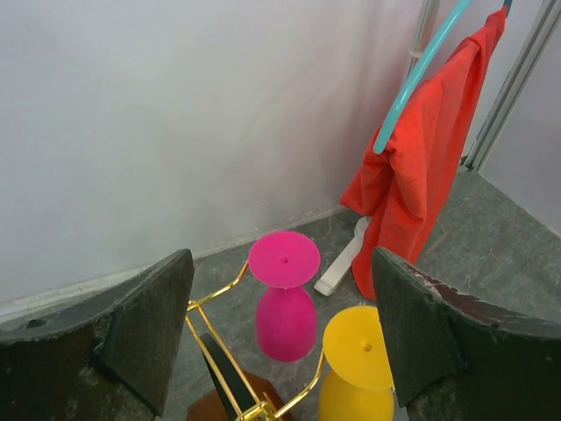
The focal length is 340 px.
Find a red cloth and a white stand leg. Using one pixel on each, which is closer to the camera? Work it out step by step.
Red cloth: at (400, 188), depth ≈ 39.4 cm
White stand leg: at (331, 278), depth ≈ 61.8 cm
Comparison: 39.4 < 61.8
Closer to the camera: red cloth
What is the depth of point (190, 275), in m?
0.144
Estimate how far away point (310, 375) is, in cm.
52.2
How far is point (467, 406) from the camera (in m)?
0.072
